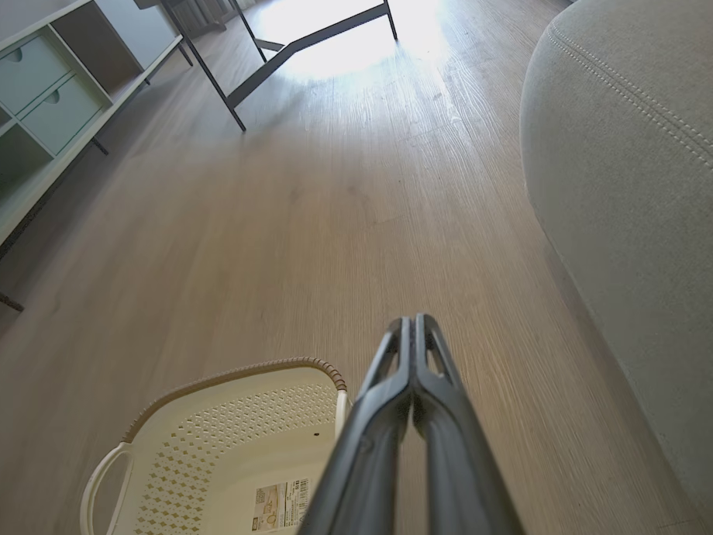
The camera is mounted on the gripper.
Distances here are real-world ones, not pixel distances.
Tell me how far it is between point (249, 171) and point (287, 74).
~0.69m
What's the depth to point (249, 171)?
~1.21m
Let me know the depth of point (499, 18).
~1.24m
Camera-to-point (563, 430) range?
~0.43m
